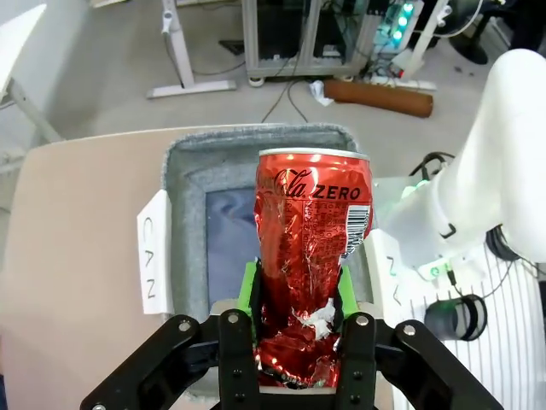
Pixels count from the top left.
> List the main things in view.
Gripper, crushed can, grey bin, white label, table, white robot arm, brown roll.
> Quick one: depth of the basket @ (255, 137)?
14.4 in
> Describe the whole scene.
A gripper is holding a dented red drink can above a grey fabric bin with a white "CAN" label on its side. The bin sits on a light-coloured table, with a white robot arm to the right. Behind the table, a brown roll, cables and a metal-framed cabinet are on or near the grey floor.
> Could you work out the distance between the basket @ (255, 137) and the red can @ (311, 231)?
10.5 in
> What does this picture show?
A black gripper with green finger pads holds a crumpled red Coca-Cola Zero can over a grey fabric bin on a table.
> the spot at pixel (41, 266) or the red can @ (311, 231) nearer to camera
the red can @ (311, 231)
